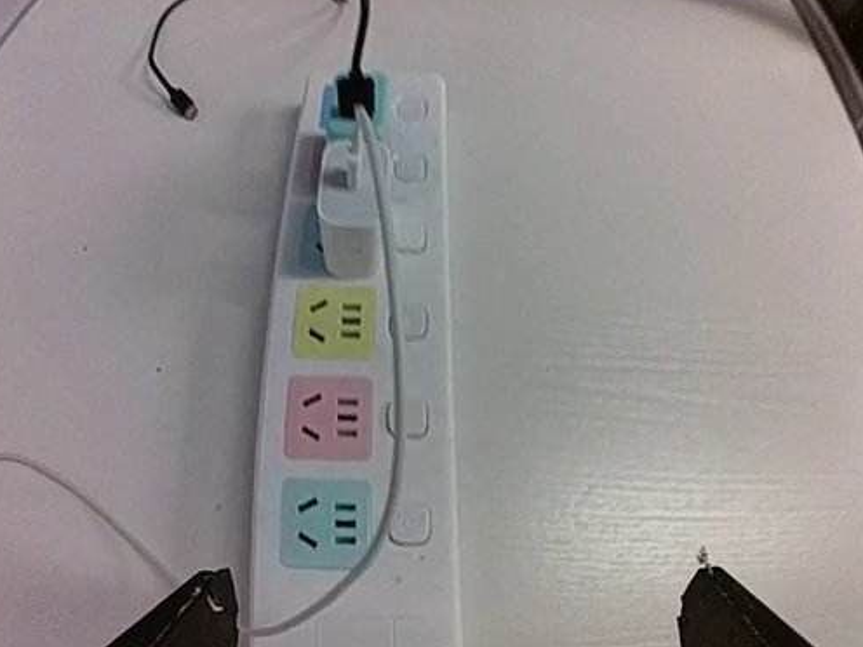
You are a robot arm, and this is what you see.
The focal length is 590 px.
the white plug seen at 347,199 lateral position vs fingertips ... 0.04 meters left.
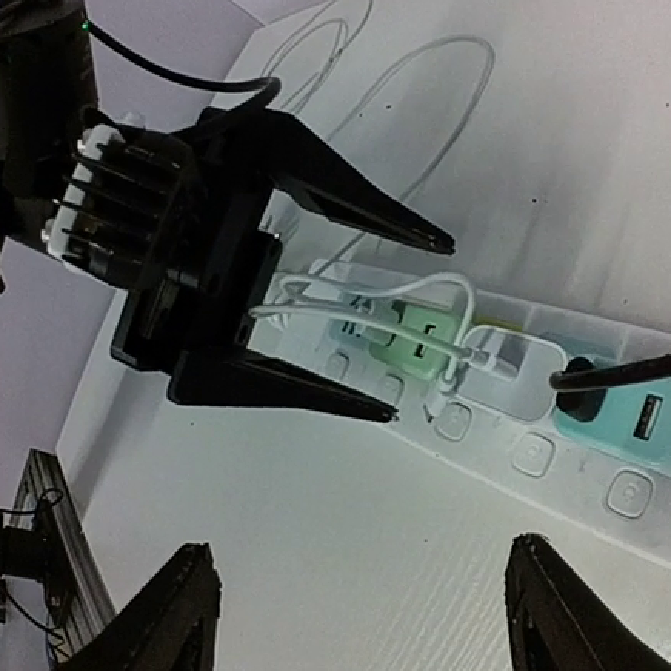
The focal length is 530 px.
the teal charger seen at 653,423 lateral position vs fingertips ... 0.08 meters right.
